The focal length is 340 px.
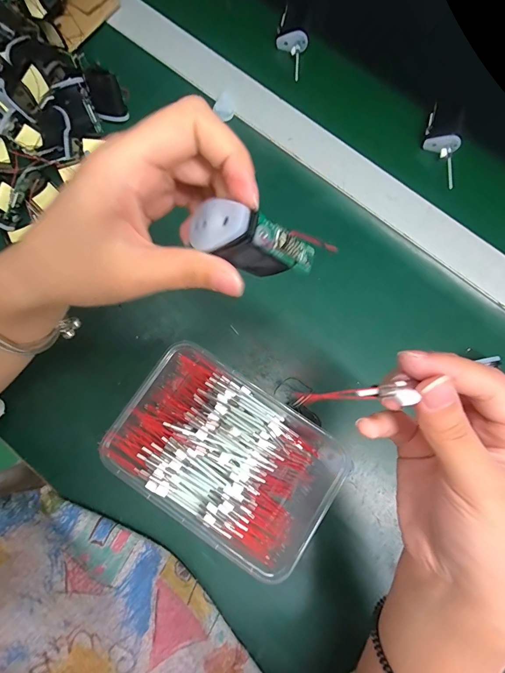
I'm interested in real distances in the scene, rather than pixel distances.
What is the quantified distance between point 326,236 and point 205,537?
0.29 metres

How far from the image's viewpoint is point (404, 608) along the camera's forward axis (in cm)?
17.0

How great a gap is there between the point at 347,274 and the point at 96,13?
1.331ft

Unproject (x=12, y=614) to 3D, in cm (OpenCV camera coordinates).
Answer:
(-13.3, 15.4, 18.8)

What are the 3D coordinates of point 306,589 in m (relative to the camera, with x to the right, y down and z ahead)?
(0.047, 0.220, 0.294)

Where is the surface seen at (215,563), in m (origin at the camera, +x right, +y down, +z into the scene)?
(-0.032, 0.195, 0.291)

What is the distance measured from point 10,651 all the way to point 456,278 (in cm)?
42.8

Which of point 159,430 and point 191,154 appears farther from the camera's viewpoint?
point 159,430

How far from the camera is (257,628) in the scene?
0.28 metres

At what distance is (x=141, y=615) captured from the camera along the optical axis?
232mm

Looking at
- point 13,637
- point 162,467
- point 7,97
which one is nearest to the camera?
point 13,637

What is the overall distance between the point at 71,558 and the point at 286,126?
0.44 m

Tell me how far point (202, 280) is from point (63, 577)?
0.23 meters

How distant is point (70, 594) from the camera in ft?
0.73

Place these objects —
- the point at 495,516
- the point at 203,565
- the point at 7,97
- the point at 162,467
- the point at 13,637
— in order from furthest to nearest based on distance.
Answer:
the point at 7,97, the point at 203,565, the point at 162,467, the point at 13,637, the point at 495,516

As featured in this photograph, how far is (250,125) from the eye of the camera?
373 millimetres

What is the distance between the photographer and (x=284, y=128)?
37.0 centimetres

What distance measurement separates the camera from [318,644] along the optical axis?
0.28 meters

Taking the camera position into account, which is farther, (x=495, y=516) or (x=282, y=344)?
(x=282, y=344)

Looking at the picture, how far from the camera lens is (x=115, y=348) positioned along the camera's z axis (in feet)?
1.04

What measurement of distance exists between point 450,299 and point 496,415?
222mm

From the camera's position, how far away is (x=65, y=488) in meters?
0.30

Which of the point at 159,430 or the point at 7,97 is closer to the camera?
the point at 159,430
